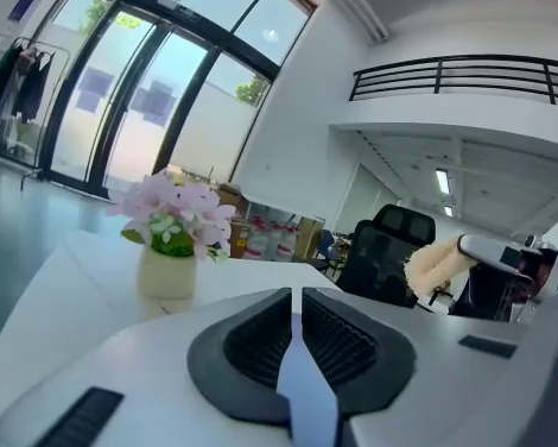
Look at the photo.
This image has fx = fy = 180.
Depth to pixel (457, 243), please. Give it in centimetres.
Approximately 16 cm.
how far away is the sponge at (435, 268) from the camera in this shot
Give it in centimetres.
Close to 17 cm.
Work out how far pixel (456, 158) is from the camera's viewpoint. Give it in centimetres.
Roughly 178 cm from the viewpoint.
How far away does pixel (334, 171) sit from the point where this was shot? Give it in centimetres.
314 cm or so.
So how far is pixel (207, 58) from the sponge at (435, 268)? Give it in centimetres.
I'd say 291 cm.
